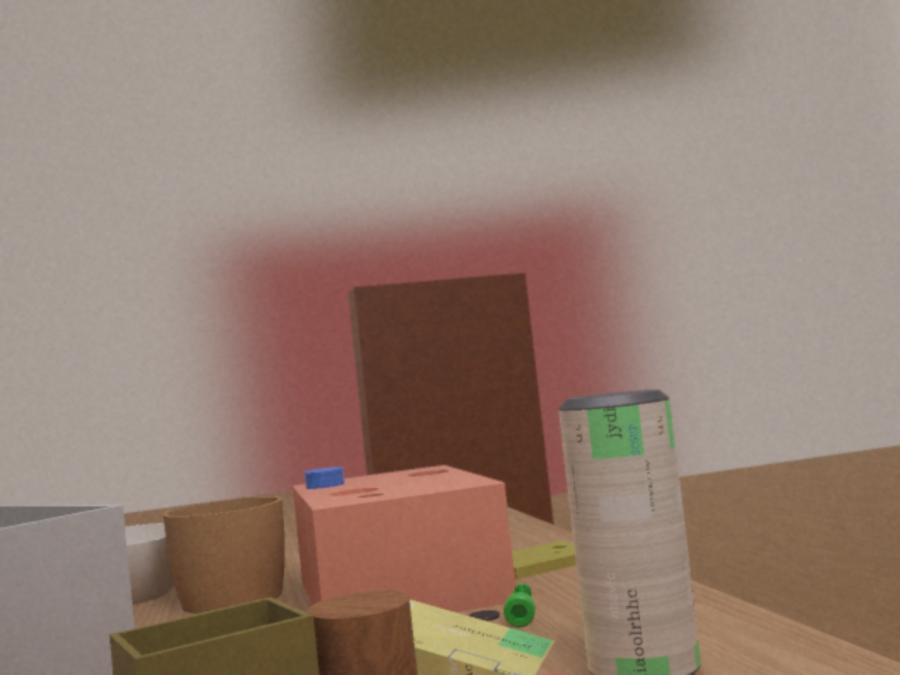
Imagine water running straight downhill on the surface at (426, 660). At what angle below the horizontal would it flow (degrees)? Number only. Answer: 89
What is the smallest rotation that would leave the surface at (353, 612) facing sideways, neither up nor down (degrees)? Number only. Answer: 88
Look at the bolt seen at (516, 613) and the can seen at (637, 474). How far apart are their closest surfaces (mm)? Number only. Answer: 82
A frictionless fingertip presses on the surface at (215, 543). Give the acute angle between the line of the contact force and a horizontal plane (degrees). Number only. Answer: 2
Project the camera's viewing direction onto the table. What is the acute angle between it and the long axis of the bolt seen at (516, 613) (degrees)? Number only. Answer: 7
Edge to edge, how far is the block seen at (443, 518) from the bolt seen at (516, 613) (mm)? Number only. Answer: 14
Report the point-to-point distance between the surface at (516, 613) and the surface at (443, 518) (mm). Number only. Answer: 80
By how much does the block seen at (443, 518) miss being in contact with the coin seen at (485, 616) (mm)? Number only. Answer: 14
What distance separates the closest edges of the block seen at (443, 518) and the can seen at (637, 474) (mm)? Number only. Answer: 143
